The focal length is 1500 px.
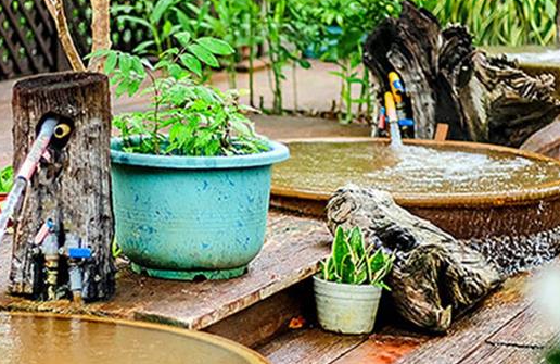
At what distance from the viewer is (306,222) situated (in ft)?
15.0

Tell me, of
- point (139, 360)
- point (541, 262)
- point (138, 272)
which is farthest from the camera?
point (541, 262)

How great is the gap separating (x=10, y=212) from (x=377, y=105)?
119 inches

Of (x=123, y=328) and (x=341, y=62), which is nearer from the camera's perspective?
(x=123, y=328)

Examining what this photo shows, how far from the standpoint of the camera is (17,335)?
3168mm

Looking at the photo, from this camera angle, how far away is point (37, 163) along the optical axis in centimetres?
333

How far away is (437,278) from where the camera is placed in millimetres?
4166

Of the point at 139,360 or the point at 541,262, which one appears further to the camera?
the point at 541,262

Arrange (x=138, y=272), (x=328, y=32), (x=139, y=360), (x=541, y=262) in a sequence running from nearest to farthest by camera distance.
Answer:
(x=139, y=360), (x=138, y=272), (x=541, y=262), (x=328, y=32)

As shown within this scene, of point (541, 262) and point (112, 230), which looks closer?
point (112, 230)

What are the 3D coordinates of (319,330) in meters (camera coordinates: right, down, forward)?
(0.11, 0.40, 4.05)

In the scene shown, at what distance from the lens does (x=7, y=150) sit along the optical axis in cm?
591

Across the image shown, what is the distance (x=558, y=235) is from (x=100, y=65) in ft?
5.84

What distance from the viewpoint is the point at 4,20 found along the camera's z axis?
8.01 m

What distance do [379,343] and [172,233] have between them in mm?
693

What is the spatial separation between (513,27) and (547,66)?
108cm

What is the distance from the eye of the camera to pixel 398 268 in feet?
13.4

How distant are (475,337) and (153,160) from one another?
42.0 inches

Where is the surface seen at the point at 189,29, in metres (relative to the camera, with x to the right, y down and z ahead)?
(-0.43, -0.73, 7.16)

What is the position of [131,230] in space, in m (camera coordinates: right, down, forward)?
(-0.37, 0.12, 3.68)

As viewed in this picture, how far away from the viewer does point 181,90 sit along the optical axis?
3.77m

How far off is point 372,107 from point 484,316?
7.98 ft

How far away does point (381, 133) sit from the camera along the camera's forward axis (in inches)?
236
